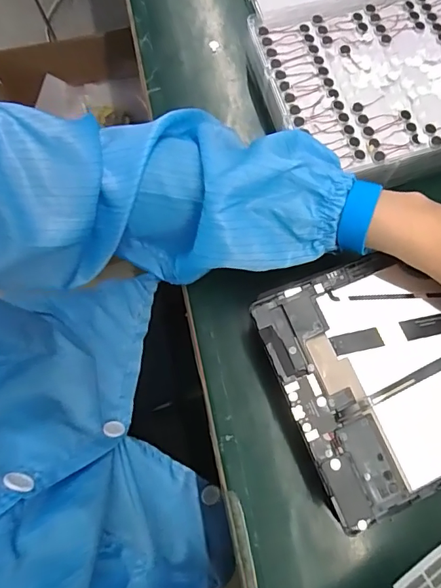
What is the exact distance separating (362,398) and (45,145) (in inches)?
10.09

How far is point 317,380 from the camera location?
0.930 ft

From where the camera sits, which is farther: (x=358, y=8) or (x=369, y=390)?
(x=358, y=8)

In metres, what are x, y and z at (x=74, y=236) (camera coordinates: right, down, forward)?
(-0.093, -0.039, 0.307)

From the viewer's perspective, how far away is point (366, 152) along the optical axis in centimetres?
33.8

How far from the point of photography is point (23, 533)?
331 millimetres

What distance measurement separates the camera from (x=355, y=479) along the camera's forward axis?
0.266 meters

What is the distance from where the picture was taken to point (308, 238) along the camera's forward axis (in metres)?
0.289

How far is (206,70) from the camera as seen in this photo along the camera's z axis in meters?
0.414

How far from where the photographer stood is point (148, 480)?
46.3 centimetres

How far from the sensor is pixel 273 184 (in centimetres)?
27.1

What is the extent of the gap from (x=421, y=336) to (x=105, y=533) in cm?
35.0

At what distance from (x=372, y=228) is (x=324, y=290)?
54mm

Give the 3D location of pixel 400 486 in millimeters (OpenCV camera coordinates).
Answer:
(110, 115, 263)

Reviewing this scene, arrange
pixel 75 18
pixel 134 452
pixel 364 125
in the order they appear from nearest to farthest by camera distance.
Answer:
pixel 364 125 → pixel 134 452 → pixel 75 18

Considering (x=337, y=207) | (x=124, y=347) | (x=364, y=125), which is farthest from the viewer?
(x=124, y=347)

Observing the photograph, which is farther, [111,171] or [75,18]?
[75,18]

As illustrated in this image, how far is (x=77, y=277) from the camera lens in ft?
1.195

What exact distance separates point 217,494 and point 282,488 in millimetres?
193

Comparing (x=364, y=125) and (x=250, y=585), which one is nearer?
(x=250, y=585)

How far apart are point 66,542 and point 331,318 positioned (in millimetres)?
241

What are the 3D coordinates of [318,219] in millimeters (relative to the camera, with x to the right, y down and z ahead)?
(64, -49, 279)

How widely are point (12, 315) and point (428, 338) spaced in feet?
1.034
